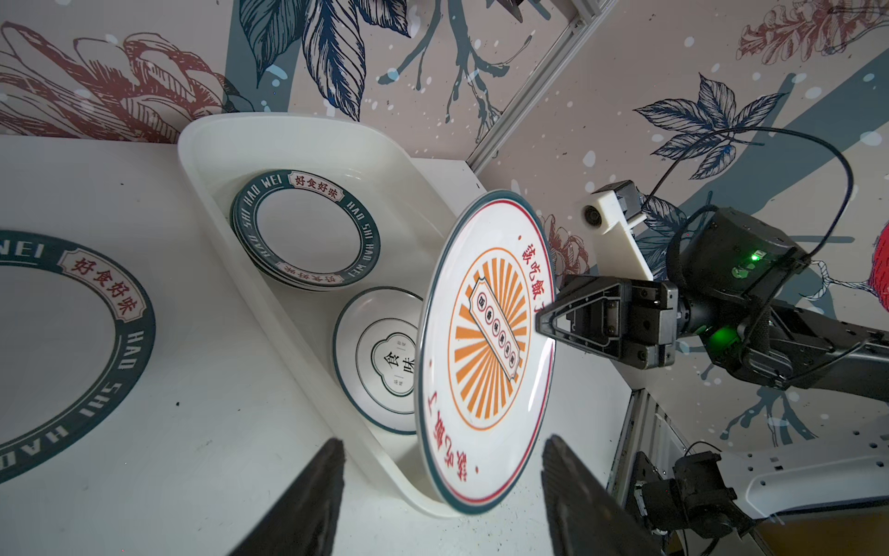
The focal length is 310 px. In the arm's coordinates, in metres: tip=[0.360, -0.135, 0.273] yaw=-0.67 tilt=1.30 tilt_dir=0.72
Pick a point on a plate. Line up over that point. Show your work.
Plate: pixel (486, 356)
Going straight down, the gripper lands at: (262, 546)
Error right in the picture ≈ 0.065 m
Error up in the picture ≈ 0.074 m
Picture right, in the arm's axes = (cos(yaw), sin(yaw)) = (cos(-0.67), sin(-0.67)) = (0.784, -0.621)
Picture up, in the arm's axes = (-sin(yaw), cos(yaw)) = (0.621, 0.784)
Move = error right · picture right + error up · picture up = 0.065 · (0.784, -0.621) + 0.074 · (0.621, 0.784) = (0.097, 0.018) m
Target = tip + move = (0.360, -0.135) + (0.097, 0.018) = (0.457, -0.117) m
Length of the move = √(0.097² + 0.018²) = 0.099 m
Lined up to begin with (within 0.02 m)? 0.099 ≥ 0.02, so no
